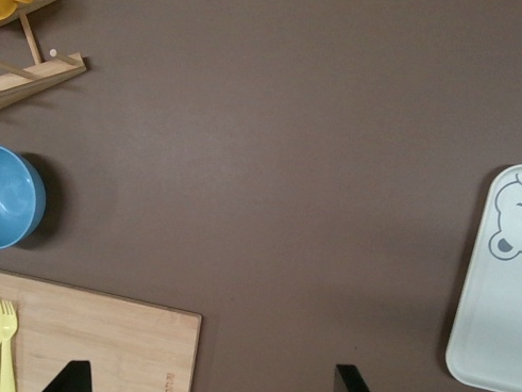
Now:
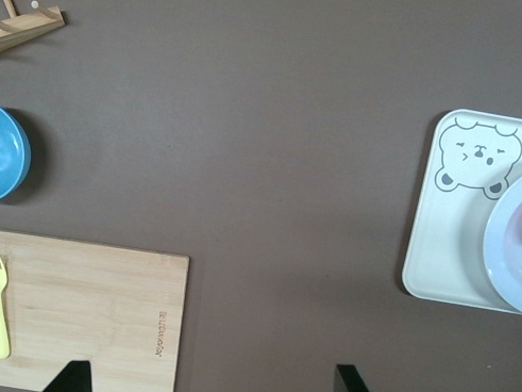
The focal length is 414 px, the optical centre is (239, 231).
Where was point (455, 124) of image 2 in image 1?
[516, 180]
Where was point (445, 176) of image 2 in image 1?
[503, 241]
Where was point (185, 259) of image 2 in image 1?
[196, 318]
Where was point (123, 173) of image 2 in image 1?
[137, 222]
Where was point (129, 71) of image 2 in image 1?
[147, 117]
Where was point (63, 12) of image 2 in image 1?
[85, 58]
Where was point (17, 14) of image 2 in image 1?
[42, 61]
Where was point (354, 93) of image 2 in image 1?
[392, 143]
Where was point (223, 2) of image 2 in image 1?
[248, 45]
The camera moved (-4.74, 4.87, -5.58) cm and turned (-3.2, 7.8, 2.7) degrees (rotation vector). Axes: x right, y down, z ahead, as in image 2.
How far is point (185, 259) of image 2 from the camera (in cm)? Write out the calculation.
Same point in image 1: (196, 318)
Lens distortion: small
Corrected for the turn = (196, 318) rotated by (3.2, -7.8, -2.7) degrees = (142, 299)
Shift in x = 142 - 185 = -43 px
Pixels from centre = 142 - 239 = -97 px
Depth = (focal length * move right - pixels from centre * move ahead) / shift = (414 * (-4.74) - (-97) * (-5.58)) / (-43) = (-1962.36 - 541.26) / (-43) = -2503.62 / (-43) = 58.2 cm
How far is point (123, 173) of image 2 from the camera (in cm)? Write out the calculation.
Same point in image 1: (137, 222)
Lens distortion: small
Corrected for the turn = (137, 222) rotated by (3.2, -7.8, -2.7) degrees = (74, 204)
Shift in x = 74 - 123 = -49 px
Pixels from centre = 74 - 239 = -165 px
Depth = (focal length * move right - pixels from centre * move ahead) / shift = (414 * (-4.74) - (-165) * (-5.58)) / (-49) = (-1962.36 - 920.7) / (-49) = -2883.06 / (-49) = 58.8 cm
